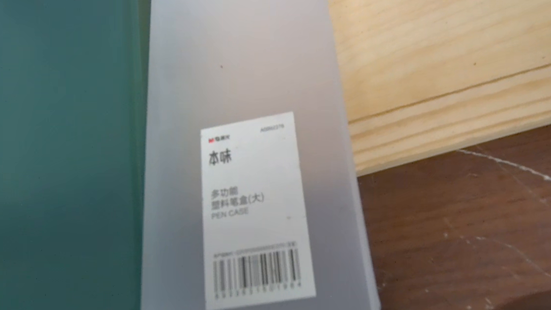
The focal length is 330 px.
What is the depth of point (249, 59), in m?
0.13
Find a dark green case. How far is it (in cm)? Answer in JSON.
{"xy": [44, 139], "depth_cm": 12.8}
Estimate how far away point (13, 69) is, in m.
0.14
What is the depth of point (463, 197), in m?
0.14
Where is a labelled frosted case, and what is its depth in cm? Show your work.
Position in the image: (253, 63)
Opposite edges: (148, 112), (345, 112)
Apparent size = 345 - 148 = 197 px
Physical size: about 7.6 cm
Depth = focal length * physical size / apparent size = 330 * 7.6 / 197 = 12.7 cm
